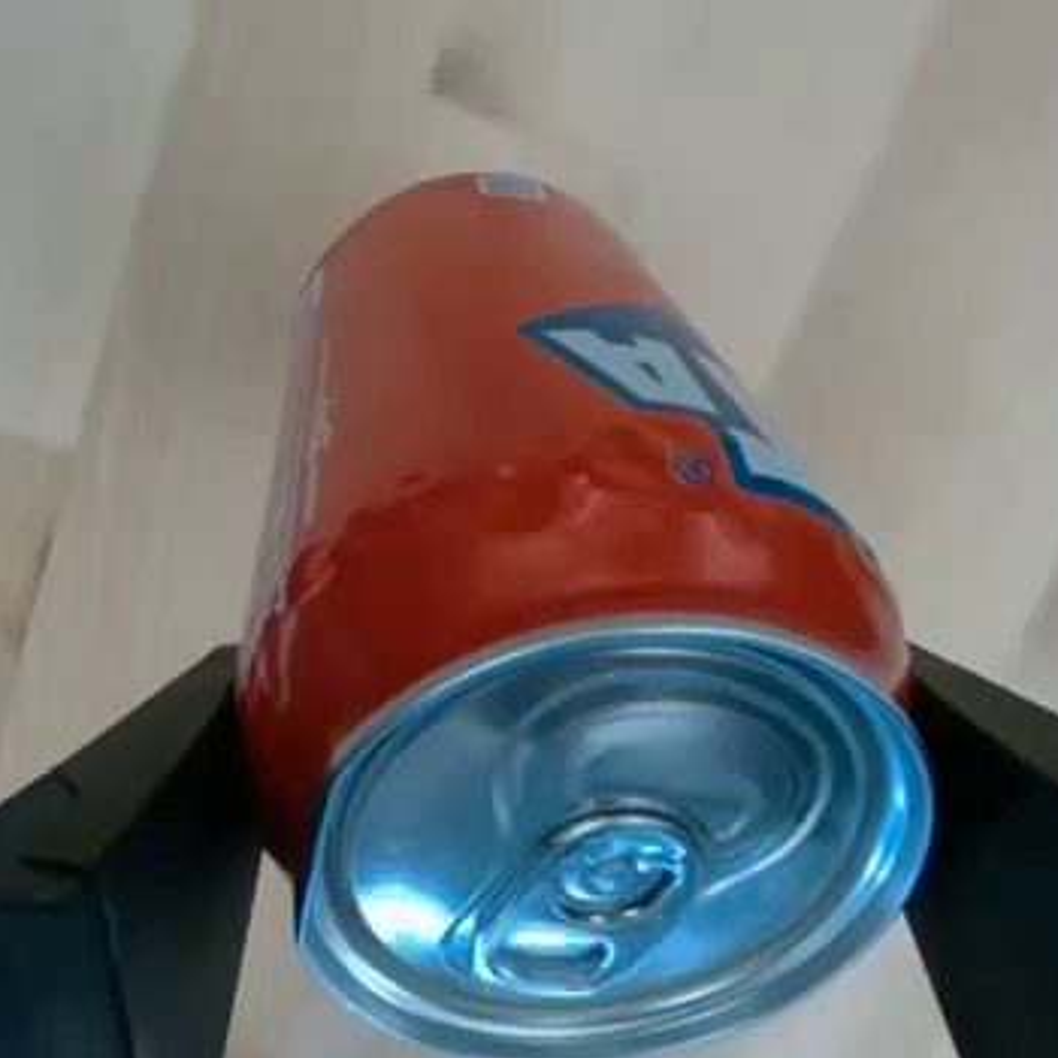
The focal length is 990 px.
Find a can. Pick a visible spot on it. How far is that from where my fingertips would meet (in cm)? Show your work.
Where the fingertips would meet: at (559, 710), depth ≈ 10.9 cm
Can: at (593, 787), depth ≈ 7.9 cm
Ahead = object depth - fingertip depth = 7.9 - 10.9 = -3.0 cm
Right of the fingertips ≈ 0.0 cm
Down from the fingertips ≈ 0.1 cm
Total distance = √(ahead² + right² + down²) = √((-3.0)² + 0.0² + 0.1²) = 3.0 cm
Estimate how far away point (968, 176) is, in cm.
21.8
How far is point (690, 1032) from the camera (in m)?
0.093
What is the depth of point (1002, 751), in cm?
8.0
